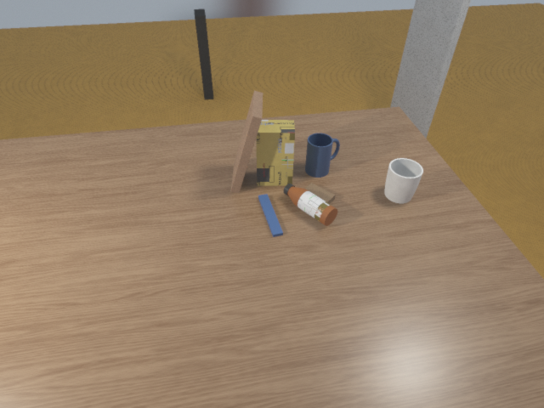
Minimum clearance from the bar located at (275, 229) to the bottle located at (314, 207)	0.039 m
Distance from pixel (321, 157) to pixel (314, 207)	0.166 m
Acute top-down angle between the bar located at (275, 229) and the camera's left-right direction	74 deg
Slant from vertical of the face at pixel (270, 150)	0 deg
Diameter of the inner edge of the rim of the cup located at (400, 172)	0.072 m
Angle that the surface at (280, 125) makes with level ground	0 deg
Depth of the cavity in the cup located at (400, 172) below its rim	0.080 m
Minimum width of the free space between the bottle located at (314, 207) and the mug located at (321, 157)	0.089 m
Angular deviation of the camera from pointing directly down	47 deg
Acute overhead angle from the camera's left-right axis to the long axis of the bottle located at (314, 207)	46 deg
